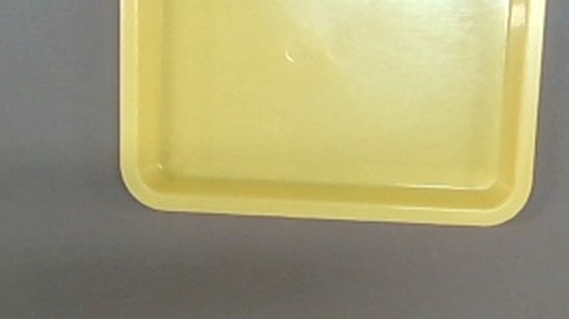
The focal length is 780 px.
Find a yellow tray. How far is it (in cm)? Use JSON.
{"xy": [332, 38], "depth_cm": 63.5}
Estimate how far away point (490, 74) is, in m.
0.635
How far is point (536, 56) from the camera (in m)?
0.610
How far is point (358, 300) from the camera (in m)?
0.665
